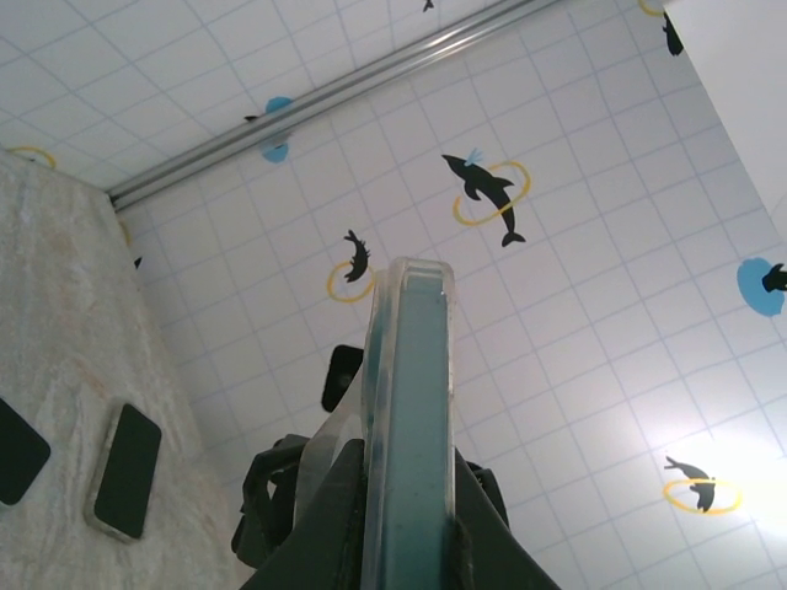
**Going by the picture, should the phone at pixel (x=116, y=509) be shifted right or left to make it less off-centre?**
Right.

**Would the phone have to move rightward in the picture to reach its centre?**
Yes.

